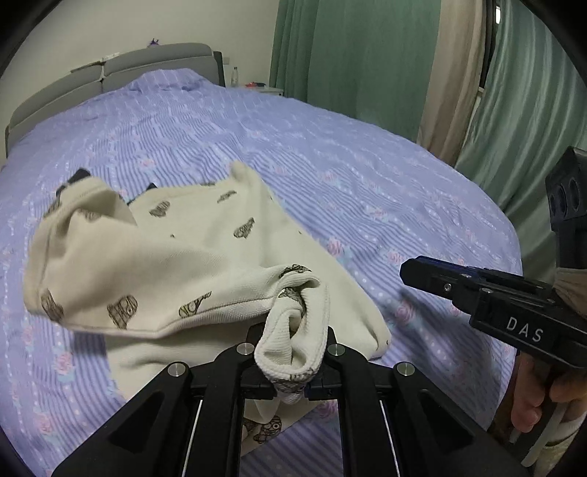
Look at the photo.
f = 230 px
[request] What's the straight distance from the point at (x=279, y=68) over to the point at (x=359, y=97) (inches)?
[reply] 37.8 inches.
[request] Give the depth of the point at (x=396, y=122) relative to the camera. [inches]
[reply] 44.0 inches.
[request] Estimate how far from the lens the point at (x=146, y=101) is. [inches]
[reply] 25.4 inches.
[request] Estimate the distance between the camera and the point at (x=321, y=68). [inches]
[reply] 50.3 inches.
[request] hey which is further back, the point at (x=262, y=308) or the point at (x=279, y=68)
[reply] The point at (x=279, y=68).
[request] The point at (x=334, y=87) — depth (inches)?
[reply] 51.1 inches.
